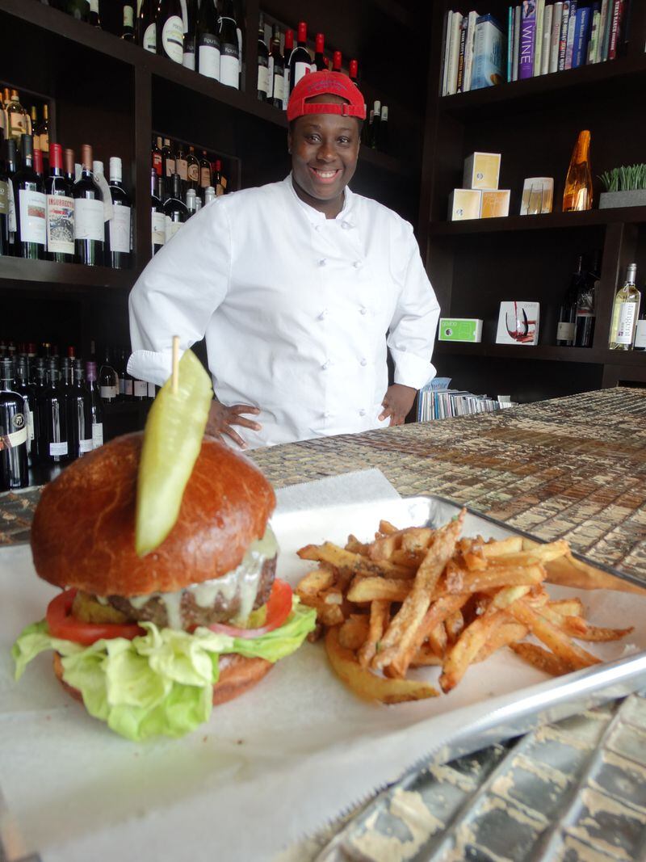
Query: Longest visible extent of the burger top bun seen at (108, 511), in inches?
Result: about 4.3 inches
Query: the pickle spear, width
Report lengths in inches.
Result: about 0.9 inches
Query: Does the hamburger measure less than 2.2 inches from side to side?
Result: no
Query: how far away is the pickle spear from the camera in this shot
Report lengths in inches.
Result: about 12.4 inches
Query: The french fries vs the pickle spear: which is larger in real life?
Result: the french fries
